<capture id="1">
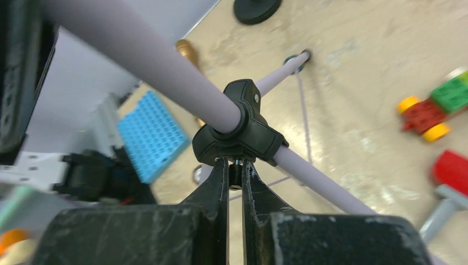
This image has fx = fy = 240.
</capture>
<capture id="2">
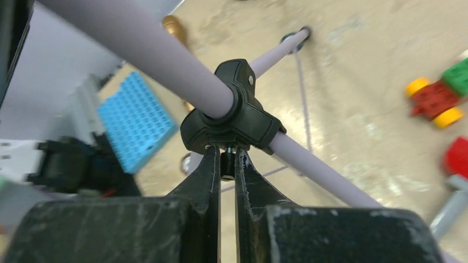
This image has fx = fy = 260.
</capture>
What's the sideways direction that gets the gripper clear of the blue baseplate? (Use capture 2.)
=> Right.
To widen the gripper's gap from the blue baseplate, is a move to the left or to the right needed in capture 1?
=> Right.
